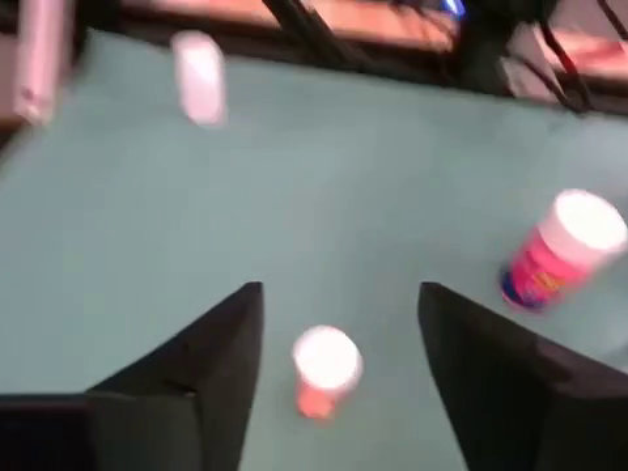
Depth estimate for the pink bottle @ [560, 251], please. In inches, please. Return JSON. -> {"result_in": 8.9}
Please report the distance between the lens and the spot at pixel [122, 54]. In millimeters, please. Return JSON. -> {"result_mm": 399}
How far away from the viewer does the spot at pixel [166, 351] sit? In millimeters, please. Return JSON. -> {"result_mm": 69}
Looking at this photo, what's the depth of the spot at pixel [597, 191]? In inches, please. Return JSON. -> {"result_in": 13.5}
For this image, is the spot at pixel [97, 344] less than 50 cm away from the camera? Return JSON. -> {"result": true}
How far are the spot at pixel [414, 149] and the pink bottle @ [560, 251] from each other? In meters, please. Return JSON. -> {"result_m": 0.158}
